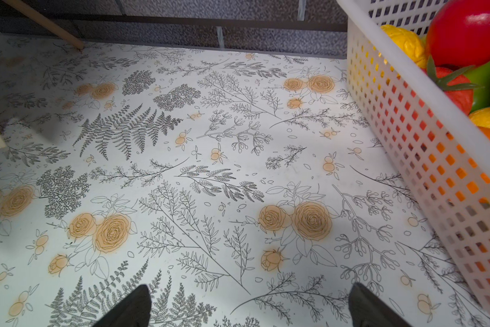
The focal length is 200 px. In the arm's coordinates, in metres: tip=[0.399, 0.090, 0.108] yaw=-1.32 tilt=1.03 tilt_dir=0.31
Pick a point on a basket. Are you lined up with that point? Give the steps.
Basket: at (472, 192)
Spot straight below the gripper: (258, 305)
Gap right in the picture ≈ 0.148 m
Gap up in the picture ≈ 0.059 m
Picture right, in the arm's axes = (cos(yaw), sin(yaw)) = (cos(-1.32), sin(-1.32)) = (0.248, -0.969)
Picture up, in the arm's axes = (-sin(yaw), cos(yaw)) = (0.969, 0.248)
Move = gap right × picture right + gap up × picture up = 0.148 × (0.248, -0.969) + 0.059 × (0.969, 0.248) = (0.094, -0.129) m
Goal = tip + move = (0.399, 0.090) + (0.094, -0.129) = (0.493, -0.039) m
Length of the move = √(0.094² + (-0.129)²) = 0.160 m
Lined up (within 0.02 m)? 0.160 ≥ 0.02, so no
